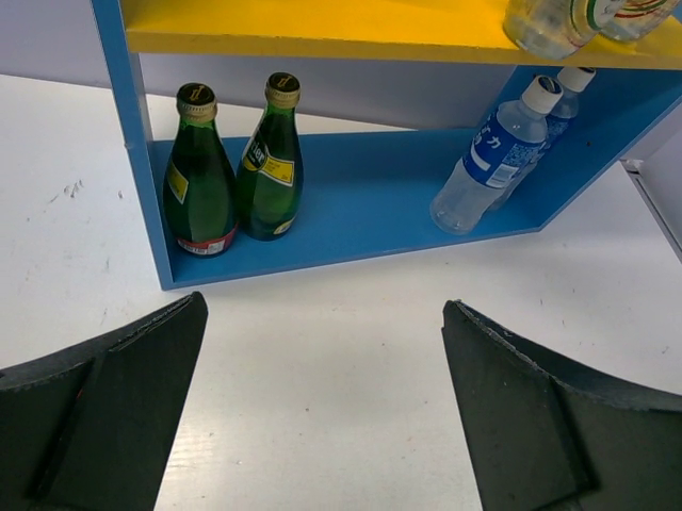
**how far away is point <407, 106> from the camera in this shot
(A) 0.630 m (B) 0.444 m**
(A)

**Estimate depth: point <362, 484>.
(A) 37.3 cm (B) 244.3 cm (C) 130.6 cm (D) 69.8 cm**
(A)

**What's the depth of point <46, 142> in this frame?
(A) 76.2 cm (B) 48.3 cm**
(B)

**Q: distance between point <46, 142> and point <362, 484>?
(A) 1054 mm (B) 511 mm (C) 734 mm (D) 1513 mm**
(B)

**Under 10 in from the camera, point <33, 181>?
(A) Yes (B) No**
(B)

